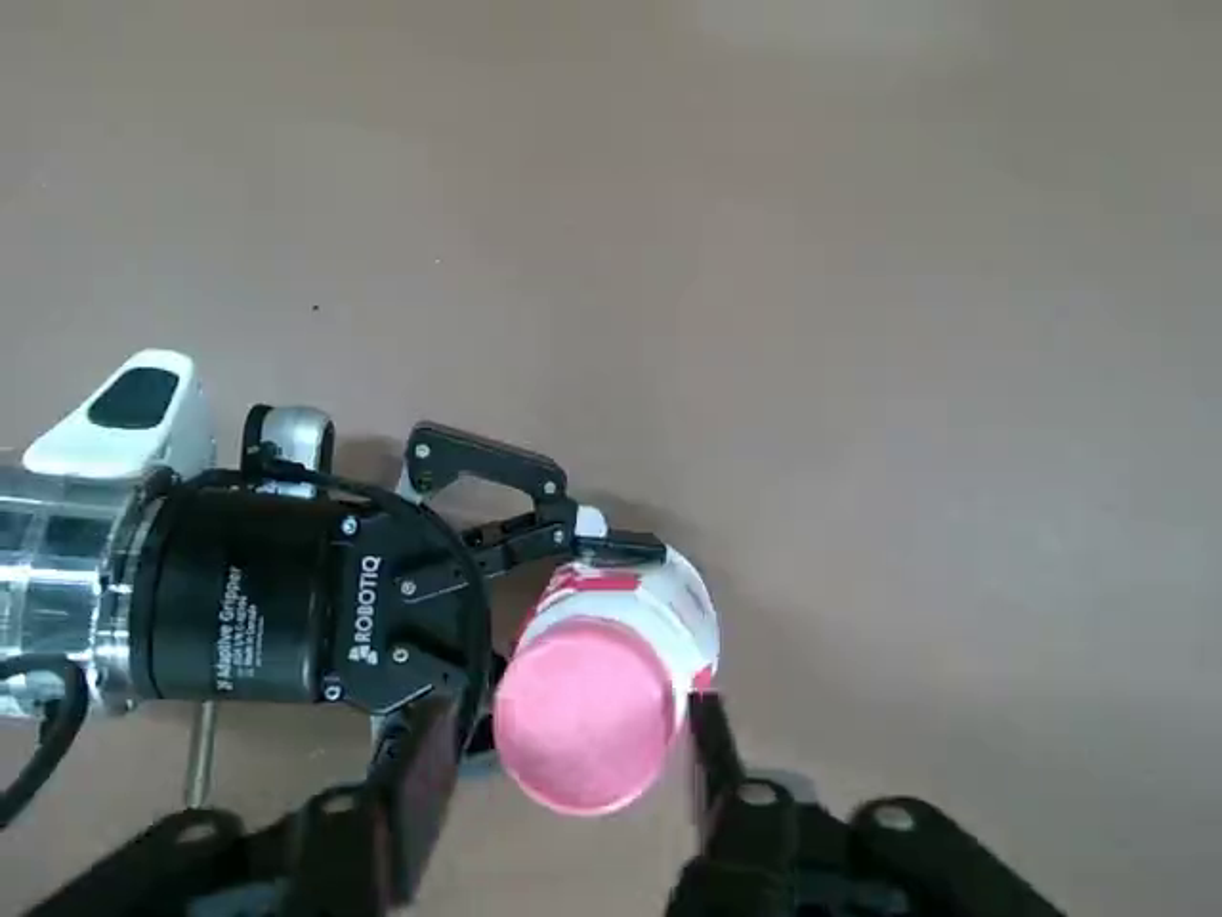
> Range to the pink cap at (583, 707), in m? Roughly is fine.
0.17 metres.
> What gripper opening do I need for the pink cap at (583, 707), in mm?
41 millimetres.
